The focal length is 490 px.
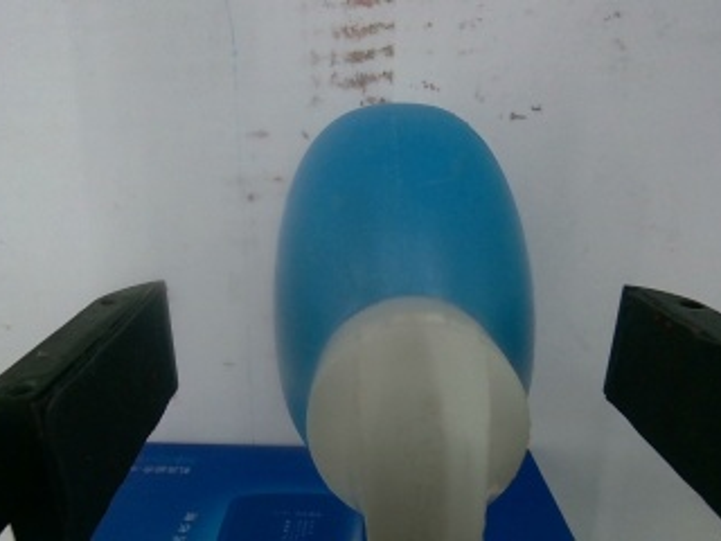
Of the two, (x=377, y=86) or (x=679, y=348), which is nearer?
(x=679, y=348)

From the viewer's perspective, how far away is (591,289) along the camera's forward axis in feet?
0.85

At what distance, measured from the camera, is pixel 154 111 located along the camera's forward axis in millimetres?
237

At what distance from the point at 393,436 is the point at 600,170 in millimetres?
223

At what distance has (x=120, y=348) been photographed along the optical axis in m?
0.07

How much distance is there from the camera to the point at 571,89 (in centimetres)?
23.5

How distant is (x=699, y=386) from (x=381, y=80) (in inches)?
7.71

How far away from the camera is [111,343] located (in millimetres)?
72

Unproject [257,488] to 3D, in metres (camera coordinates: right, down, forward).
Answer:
(-0.052, 0.110, 0.245)

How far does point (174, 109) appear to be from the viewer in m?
0.24

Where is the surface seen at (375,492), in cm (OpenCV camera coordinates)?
(0.2, 3.0, 6.6)

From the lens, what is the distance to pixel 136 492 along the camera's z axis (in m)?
0.24

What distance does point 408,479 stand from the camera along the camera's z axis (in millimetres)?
64

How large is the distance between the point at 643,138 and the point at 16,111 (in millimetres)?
310

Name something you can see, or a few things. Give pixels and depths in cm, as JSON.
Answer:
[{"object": "white cap", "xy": [415, 415], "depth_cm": 6.5}]

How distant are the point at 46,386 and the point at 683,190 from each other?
10.96 inches

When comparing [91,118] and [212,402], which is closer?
[91,118]

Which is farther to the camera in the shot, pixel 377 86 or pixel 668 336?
pixel 377 86
